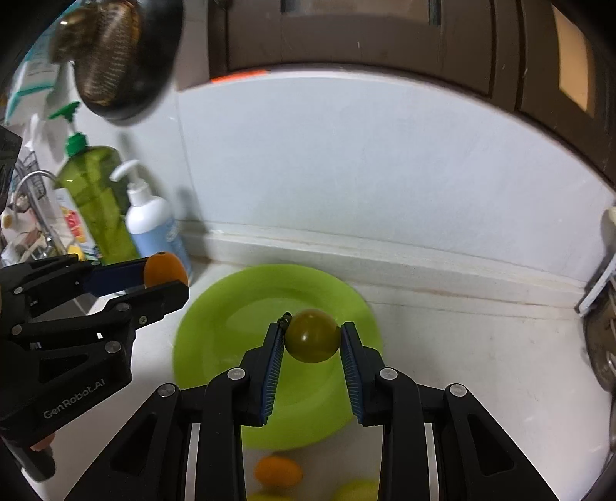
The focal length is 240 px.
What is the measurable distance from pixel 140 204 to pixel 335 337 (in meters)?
0.25

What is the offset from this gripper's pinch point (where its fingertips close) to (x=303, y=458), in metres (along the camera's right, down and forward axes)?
(-0.008, 0.136, 0.030)

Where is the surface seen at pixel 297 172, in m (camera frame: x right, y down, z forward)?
(-0.015, -0.100, 0.244)

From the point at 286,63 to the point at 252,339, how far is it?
33.0 centimetres

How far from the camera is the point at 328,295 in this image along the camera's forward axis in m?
0.28

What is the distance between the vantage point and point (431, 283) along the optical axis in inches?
11.43

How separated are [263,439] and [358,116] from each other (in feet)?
0.99

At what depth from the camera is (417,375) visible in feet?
0.71

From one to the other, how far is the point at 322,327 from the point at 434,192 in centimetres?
20.3

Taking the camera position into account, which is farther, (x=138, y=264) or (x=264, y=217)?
(x=264, y=217)

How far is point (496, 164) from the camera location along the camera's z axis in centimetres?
17.9

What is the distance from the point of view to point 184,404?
0.06 metres

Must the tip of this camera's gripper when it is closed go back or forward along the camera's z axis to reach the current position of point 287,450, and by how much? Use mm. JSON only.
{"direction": "forward", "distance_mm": 36}

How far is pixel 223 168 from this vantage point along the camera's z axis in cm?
25.5

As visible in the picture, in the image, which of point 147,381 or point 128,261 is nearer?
point 128,261

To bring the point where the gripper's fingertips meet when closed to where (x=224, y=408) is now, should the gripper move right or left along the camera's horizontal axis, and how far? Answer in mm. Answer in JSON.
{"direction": "left", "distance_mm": 26}

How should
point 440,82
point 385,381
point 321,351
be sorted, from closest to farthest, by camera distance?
point 385,381 → point 321,351 → point 440,82

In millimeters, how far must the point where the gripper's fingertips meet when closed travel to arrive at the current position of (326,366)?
116

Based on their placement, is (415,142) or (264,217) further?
(264,217)

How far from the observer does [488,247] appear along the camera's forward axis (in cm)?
25.0

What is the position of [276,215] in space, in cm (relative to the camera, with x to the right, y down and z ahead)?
(-4.3, -6.2, 28.9)

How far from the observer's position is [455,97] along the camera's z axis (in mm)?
150

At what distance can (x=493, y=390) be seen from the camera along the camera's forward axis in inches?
7.42

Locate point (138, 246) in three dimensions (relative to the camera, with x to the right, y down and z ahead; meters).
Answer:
(-0.210, -0.022, 0.232)

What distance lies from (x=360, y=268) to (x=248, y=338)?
0.16m

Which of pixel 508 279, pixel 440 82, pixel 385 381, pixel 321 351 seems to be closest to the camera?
pixel 385 381

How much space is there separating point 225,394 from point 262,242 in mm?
258
